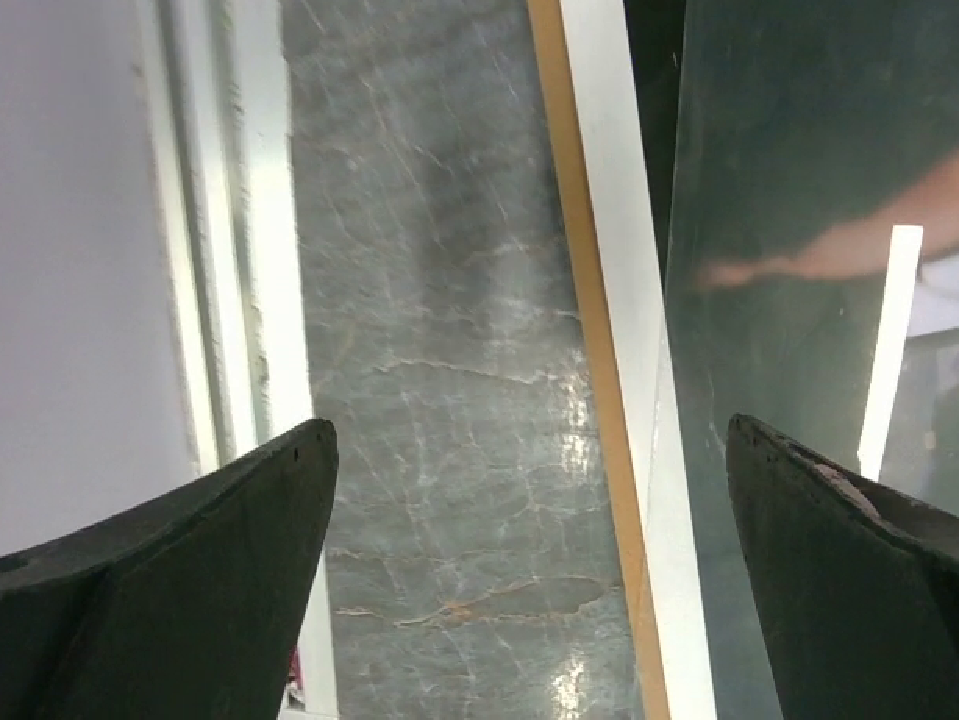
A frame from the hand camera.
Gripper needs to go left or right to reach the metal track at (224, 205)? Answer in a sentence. The side of the gripper that the metal track at (224, 205) is on is the left.
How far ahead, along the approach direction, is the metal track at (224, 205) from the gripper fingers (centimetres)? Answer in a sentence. Depth-wise, along the approach, the metal track at (224, 205) lies in front of the fingers by 11.1 cm.
